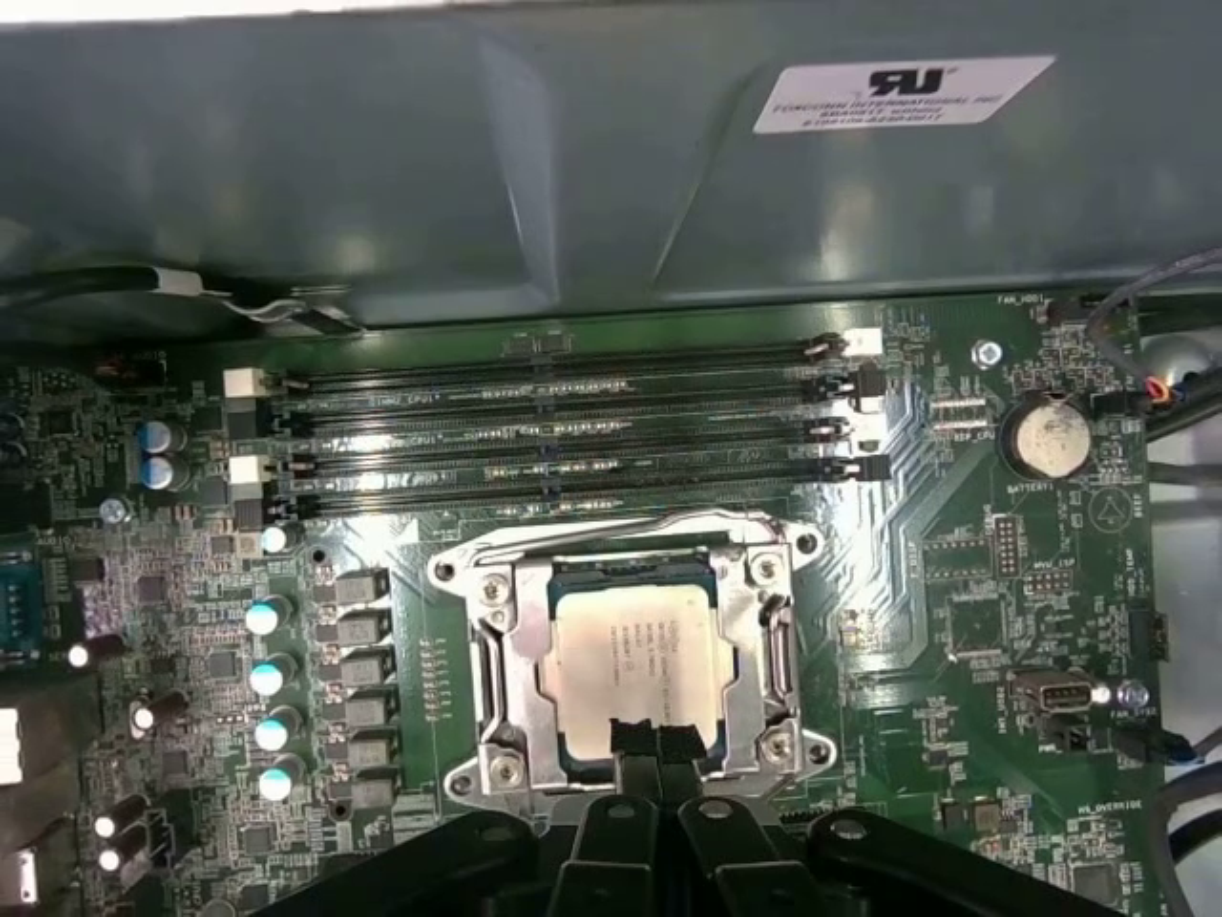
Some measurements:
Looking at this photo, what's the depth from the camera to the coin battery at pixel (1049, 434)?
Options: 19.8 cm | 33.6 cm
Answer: 19.8 cm
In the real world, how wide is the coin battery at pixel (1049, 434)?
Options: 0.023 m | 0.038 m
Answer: 0.023 m
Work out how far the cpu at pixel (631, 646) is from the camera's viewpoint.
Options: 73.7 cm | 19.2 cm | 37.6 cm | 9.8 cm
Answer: 19.2 cm
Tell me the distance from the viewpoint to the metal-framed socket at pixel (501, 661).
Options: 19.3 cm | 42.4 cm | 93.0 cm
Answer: 19.3 cm
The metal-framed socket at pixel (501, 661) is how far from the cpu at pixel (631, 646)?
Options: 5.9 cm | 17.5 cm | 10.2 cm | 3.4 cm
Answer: 3.4 cm
